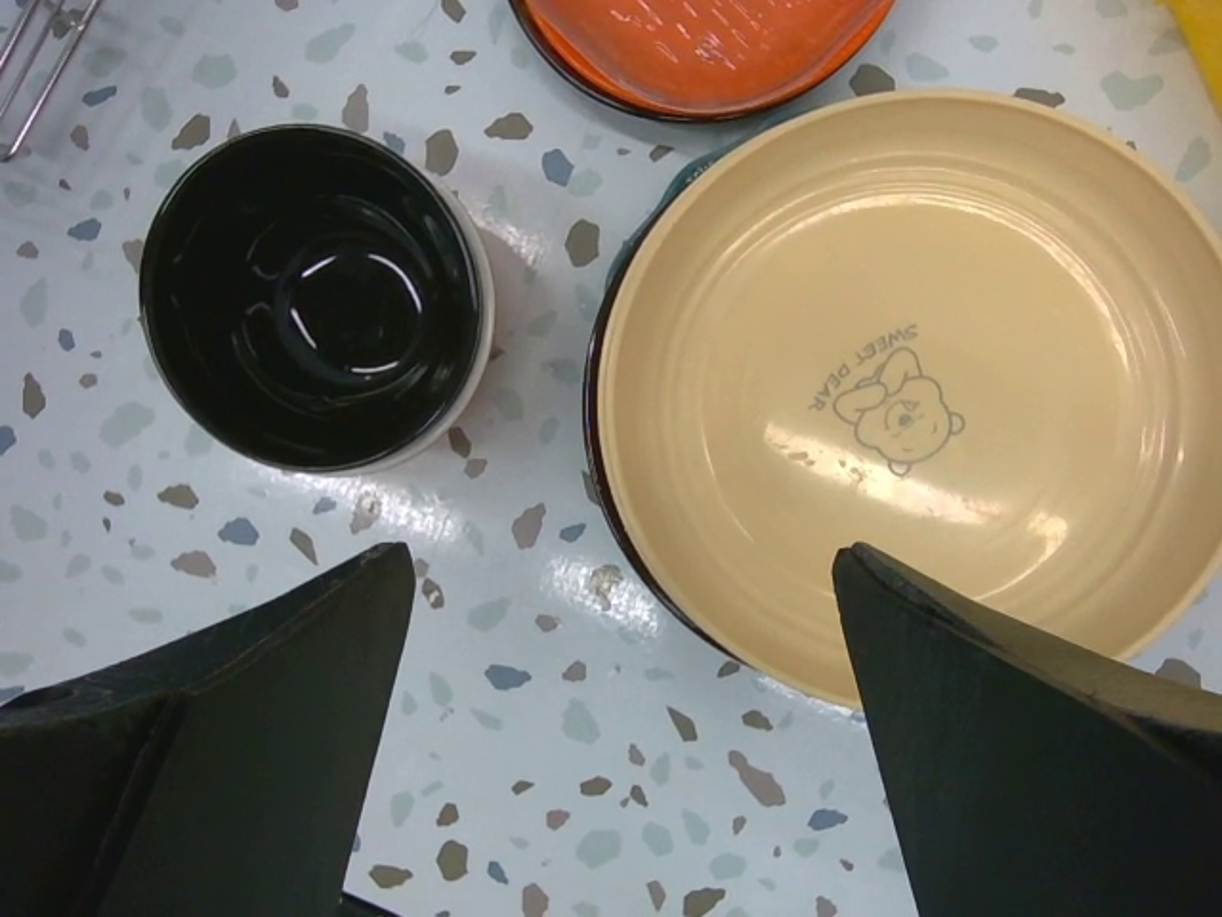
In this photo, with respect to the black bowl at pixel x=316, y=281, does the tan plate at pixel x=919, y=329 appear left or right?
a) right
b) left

a

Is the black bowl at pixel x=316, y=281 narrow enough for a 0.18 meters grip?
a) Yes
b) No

a

